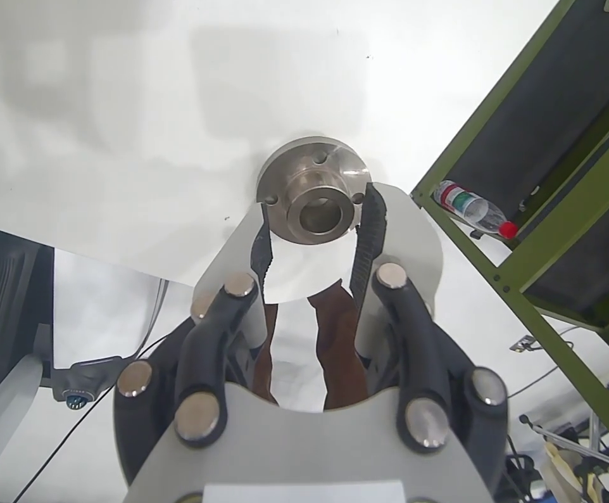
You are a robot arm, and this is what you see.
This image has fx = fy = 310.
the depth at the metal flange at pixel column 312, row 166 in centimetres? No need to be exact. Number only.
13

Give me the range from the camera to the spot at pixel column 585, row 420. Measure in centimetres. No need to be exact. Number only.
251

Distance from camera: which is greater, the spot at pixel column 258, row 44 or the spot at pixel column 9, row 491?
spot at pixel column 9, row 491

